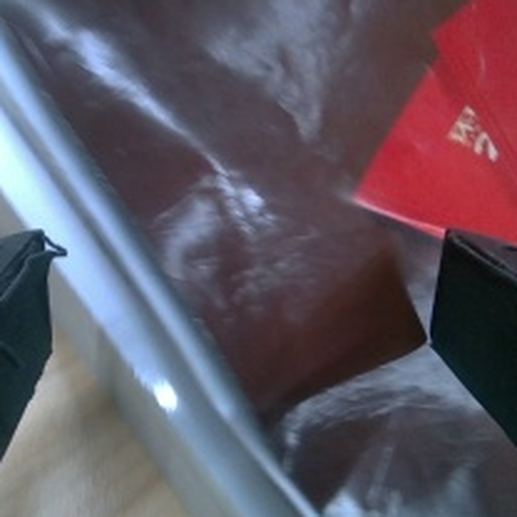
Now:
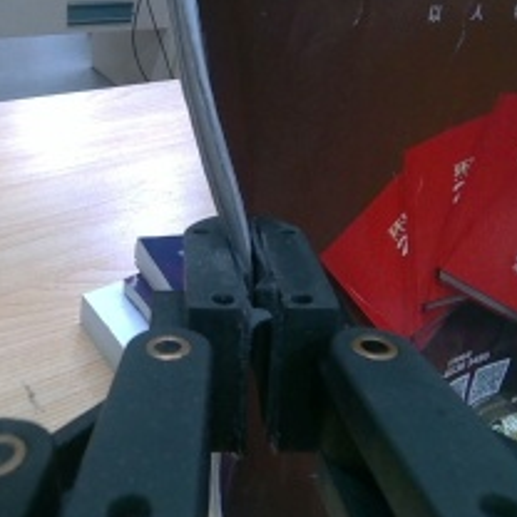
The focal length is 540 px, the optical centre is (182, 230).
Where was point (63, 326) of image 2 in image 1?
out of view
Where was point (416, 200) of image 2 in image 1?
moved
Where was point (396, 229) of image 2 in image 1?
moved
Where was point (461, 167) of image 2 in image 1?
moved
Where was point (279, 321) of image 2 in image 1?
on the gripper
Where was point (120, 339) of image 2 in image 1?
out of view
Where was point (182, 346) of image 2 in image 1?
on the gripper
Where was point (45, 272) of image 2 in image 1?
out of view
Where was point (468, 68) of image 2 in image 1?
out of view
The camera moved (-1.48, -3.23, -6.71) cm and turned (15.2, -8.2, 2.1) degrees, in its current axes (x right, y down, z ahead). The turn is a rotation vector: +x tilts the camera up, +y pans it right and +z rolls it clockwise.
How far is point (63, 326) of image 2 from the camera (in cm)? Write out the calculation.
Match in image 1: out of view, so can't triangulate
Depth ≈ 25.9 cm
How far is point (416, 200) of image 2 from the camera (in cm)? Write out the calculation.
Match in image 1: it moved, so can't triangulate
Depth ≈ 15.5 cm
